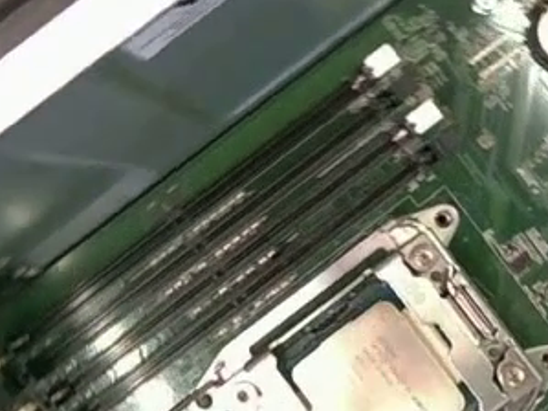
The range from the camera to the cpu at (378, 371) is 0.22 m.
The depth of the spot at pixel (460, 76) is 0.22 m.
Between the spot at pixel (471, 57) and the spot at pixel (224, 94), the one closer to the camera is the spot at pixel (224, 94).
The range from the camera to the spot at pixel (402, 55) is 0.23 m.
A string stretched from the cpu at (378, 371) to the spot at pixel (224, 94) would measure 0.09 m.
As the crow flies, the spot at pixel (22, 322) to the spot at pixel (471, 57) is 0.16 m.
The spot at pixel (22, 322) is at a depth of 0.23 m.
